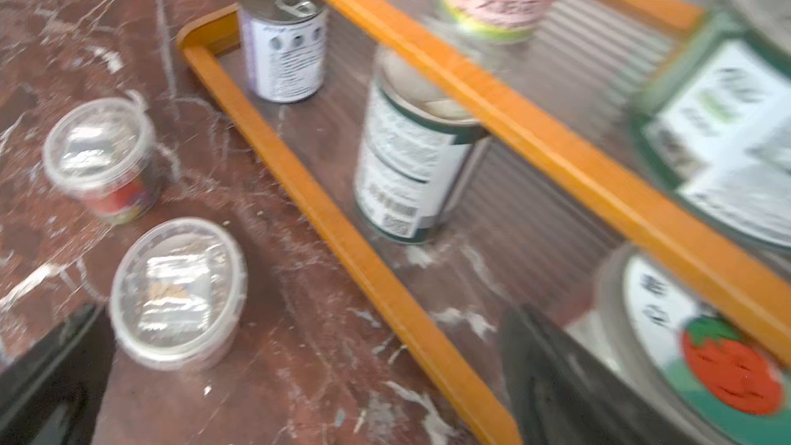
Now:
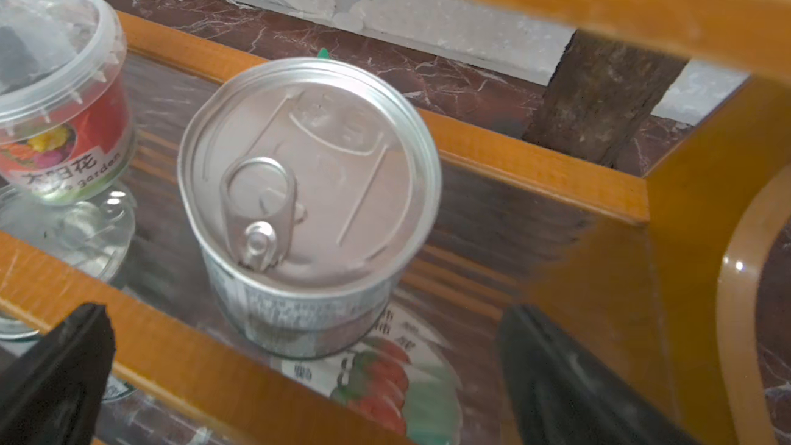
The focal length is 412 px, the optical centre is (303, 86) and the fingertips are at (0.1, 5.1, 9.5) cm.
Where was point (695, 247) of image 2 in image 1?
out of view
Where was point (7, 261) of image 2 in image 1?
[449, 55]
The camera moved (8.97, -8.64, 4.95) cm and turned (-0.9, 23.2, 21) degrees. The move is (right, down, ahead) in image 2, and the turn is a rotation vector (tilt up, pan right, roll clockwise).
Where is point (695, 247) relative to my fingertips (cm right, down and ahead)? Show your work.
Same point in image 1: out of view, so can't triangulate
Depth ~ 14.7 cm
Right of the camera ~ 14.0 cm
Down from the camera ~ 5.4 cm
Offset = (right, down, depth) - fingertips = (14.0, 5.4, 14.7) - (0.1, 5.1, 9.5) = (13.9, 0.3, 5.2) cm
Is that point where the fingertips would close? no
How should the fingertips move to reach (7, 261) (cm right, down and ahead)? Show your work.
Same point in image 1: (449, 55)
Lens distortion: small
Corrected for the turn = (449, 55) rotated by (0.9, -23.2, -21) degrees = (259, 32)
Disparity in x = 259 - 7 = 252 px
Pixels from centre = 259 - 303 = -44 px
Depth = (focal length * move right - pixels from centre * move ahead) / disparity = (412 * 8.97 - (-44) * 4.95) / 252 = (3695.64 - (-217.8)) / 252 = 3913.44 / 252 = 15.5 cm
Right of the camera ~ -11.2 cm
Down from the camera ~ 6.2 cm
Offset = (right, down, depth) - fingertips = (-11.2, 6.2, 15.5) - (0.1, 5.1, 9.5) = (-11.3, 1.1, 6.0) cm
Is that point where the fingertips would close? no
